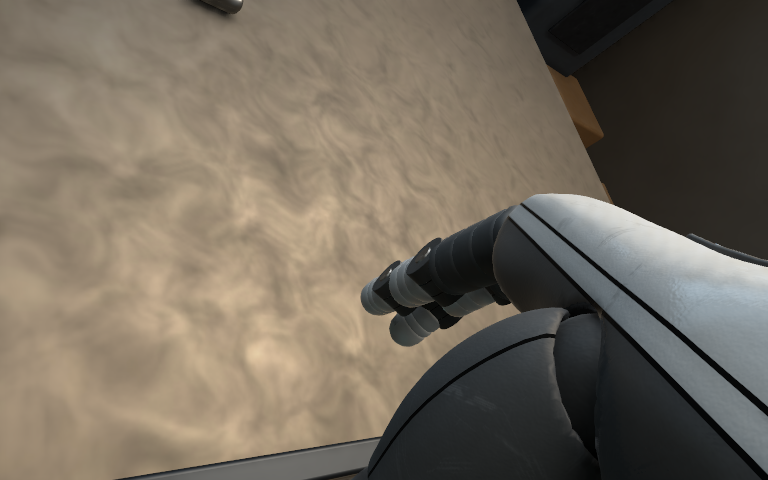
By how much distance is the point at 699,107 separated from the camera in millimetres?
2935

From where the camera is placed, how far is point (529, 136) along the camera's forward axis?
1.082m

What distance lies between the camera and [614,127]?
3250mm

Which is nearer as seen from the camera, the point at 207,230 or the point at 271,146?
the point at 207,230

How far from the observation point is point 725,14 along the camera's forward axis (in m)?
2.901

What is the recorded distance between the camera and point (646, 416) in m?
0.064

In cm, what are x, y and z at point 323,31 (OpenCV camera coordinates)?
(-8.0, -27.5, 74.2)

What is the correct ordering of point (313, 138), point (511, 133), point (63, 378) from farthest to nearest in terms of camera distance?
point (511, 133) → point (313, 138) → point (63, 378)

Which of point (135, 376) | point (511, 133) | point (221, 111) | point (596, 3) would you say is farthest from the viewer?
point (596, 3)

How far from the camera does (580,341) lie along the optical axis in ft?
0.269

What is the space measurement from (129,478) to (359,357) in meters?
0.228

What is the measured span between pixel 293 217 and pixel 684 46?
10.435 ft

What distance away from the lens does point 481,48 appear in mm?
1127

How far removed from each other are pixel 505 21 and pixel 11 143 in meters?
1.173

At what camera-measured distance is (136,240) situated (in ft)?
1.376

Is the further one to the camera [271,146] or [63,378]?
[271,146]

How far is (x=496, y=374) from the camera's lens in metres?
0.084

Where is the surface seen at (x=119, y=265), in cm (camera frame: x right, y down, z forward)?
(-18.9, 1.8, 40.1)

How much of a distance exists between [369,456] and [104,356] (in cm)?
21.6

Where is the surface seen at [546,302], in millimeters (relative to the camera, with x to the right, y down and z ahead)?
(29, 11, 101)

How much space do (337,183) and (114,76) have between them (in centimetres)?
23.7

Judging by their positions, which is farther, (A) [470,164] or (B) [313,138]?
(A) [470,164]

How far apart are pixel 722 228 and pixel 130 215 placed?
3012 millimetres
